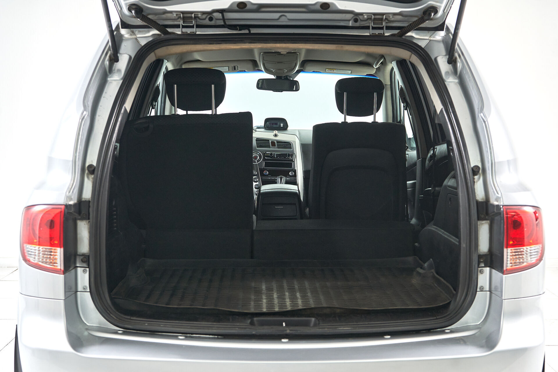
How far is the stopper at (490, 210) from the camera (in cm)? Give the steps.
Edges: (477, 210), (501, 210)
True span ≈ 6.7 cm
Apparent span = 501 − 477 = 24 px
Focal length ≈ 770 px
Distance from the camera = focal length × true span / apparent span = 770 × 6.7 / 24 = 215.0 cm
